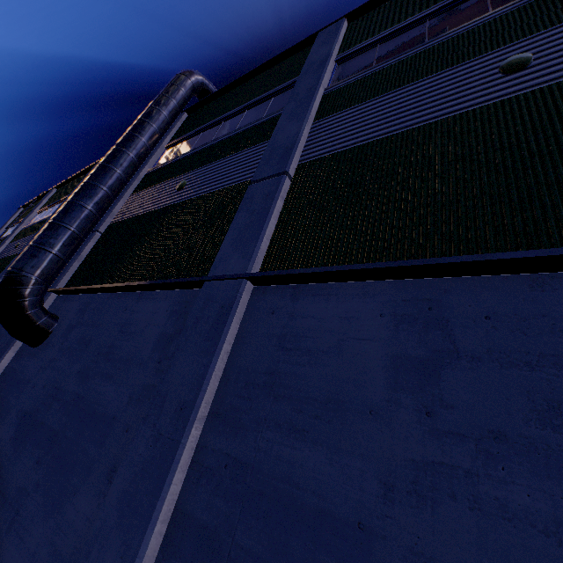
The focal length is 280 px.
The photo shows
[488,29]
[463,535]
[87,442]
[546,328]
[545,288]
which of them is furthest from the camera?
[488,29]

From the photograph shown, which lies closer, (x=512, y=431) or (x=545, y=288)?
(x=512, y=431)

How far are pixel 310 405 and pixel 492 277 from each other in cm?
229

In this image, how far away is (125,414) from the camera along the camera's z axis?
4.42 meters

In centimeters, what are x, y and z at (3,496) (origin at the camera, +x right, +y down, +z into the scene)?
(-478, 369, 483)

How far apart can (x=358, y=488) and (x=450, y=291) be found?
82.3 inches

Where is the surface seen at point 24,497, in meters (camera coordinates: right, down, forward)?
(-4.16, 3.49, 4.55)

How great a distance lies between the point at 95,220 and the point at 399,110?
345 inches

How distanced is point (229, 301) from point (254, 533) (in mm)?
2716

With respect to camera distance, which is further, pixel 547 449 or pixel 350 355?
pixel 350 355

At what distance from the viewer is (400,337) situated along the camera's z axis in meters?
2.96

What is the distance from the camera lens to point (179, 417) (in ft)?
11.7

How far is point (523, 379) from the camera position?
2295 mm

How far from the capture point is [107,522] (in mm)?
3271

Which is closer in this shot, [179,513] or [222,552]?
[222,552]

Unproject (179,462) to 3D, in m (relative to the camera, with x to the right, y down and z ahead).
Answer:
(-1.19, 2.11, 3.28)

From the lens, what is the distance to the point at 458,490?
2137mm

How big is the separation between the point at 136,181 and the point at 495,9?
11.7 meters

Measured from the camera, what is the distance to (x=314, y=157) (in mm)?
5766

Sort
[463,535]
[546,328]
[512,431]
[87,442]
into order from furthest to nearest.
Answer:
[87,442] > [546,328] > [512,431] > [463,535]

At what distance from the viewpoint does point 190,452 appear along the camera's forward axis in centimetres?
341

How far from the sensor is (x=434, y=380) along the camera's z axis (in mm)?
2604

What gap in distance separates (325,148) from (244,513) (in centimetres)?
596
